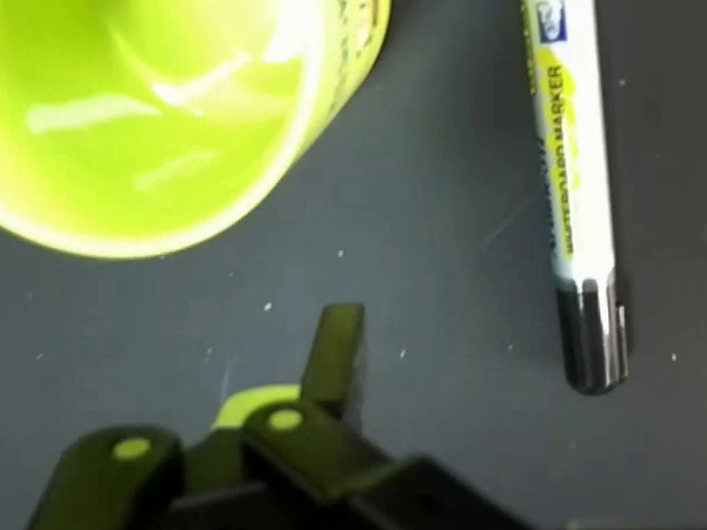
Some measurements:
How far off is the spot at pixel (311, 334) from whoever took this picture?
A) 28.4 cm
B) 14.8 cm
A
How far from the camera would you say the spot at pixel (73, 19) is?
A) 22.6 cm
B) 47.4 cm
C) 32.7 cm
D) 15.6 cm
A
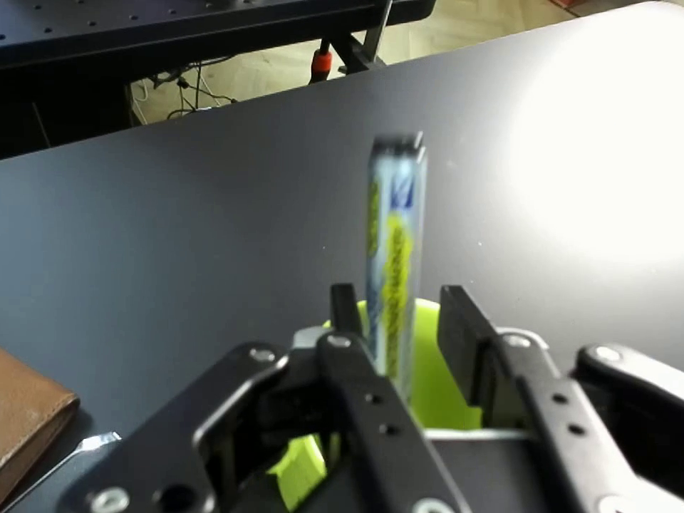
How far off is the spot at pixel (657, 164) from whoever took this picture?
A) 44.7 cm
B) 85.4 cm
A
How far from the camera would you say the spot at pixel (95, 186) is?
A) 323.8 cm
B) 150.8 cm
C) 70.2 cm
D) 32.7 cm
D
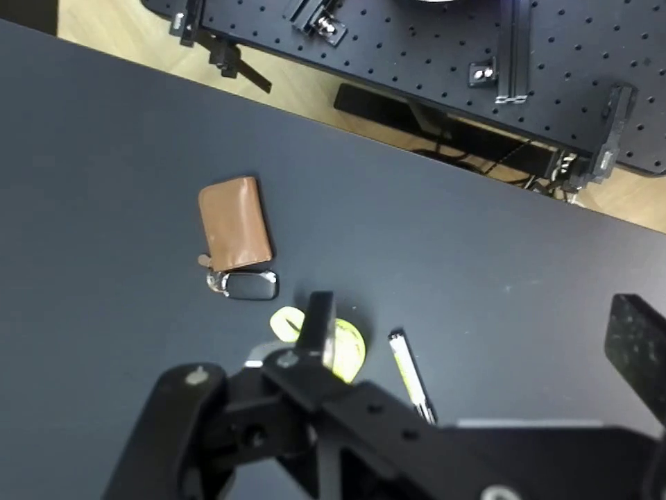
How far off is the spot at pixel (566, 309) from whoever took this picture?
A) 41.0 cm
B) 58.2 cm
B
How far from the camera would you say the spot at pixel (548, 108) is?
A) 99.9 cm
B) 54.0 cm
B
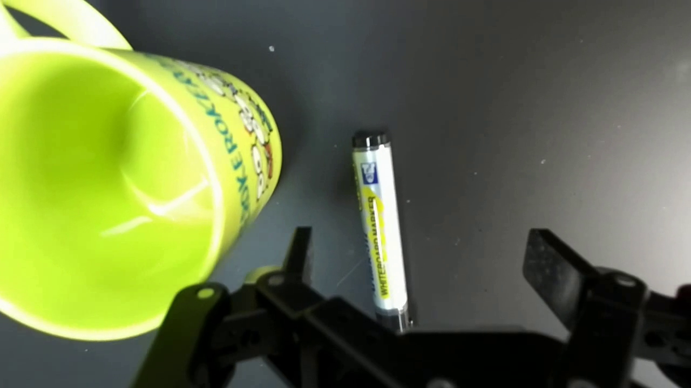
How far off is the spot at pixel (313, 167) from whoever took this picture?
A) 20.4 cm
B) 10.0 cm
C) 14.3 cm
A
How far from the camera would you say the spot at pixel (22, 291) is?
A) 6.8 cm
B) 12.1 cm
B
